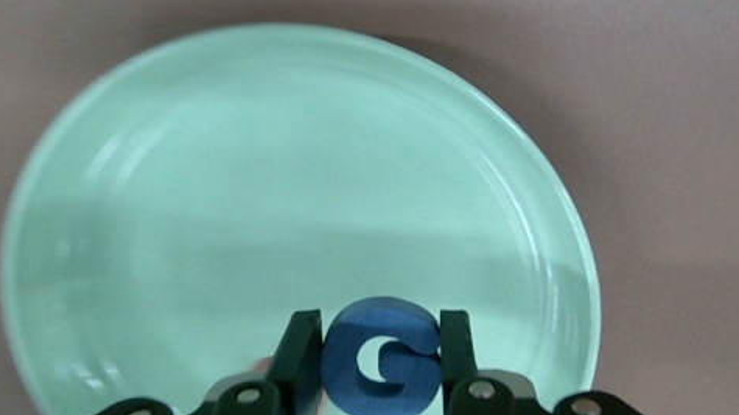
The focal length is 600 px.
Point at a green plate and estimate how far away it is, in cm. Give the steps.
Position in the image: (254, 174)
Endpoints: (4, 236), (572, 205)
Span in the image = sqrt((572 - 4)**2 + (236 - 205)**2) = 569 px
True span ~ 18.2 cm
Distance = focal length * true span / span in the image = 600 * 18.2 / 569 = 19.2 cm
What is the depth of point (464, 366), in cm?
12.9
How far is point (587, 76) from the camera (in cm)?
19.7
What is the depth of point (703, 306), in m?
0.213
